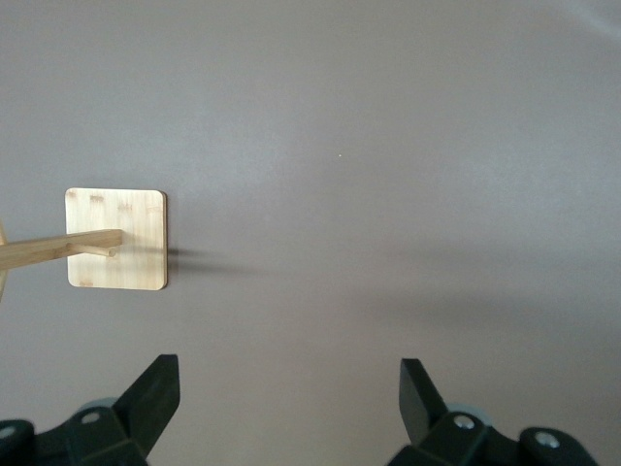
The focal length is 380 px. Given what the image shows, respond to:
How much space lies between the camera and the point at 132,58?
1.883 ft

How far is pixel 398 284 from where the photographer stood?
1.947ft

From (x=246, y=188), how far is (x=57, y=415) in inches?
19.98

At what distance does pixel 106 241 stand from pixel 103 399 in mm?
289

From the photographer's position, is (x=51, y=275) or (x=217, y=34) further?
(x=51, y=275)

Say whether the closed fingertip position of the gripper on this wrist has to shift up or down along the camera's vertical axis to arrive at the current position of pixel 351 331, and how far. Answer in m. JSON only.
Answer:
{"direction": "down", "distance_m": 0.089}

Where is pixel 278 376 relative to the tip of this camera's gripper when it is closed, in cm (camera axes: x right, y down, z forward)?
(-4.6, 16.6, 45.2)

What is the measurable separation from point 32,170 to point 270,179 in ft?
1.26

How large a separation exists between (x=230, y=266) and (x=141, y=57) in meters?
0.35

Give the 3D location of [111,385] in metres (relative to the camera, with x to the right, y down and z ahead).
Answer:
(-0.341, 0.251, 0.629)

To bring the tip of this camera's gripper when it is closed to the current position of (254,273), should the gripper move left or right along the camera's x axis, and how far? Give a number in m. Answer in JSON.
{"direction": "left", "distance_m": 0.083}

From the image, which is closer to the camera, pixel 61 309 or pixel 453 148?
pixel 453 148

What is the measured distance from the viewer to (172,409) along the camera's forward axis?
0.15m

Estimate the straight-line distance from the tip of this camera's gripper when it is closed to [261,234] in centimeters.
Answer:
44.1

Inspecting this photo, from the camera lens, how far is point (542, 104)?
21.96 inches

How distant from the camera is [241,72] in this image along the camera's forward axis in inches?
22.45

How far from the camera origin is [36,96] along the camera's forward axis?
0.58m

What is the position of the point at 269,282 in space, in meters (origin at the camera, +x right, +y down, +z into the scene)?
(-0.071, 0.072, 0.601)

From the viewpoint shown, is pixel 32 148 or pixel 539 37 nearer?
pixel 539 37

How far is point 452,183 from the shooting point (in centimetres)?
57.5

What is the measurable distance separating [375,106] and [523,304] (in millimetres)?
387

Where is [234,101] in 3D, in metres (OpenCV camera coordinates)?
(-0.121, -0.208, 0.575)

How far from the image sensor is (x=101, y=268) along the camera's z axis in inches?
23.60

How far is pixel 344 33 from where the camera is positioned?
559mm

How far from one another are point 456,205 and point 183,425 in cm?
57.6
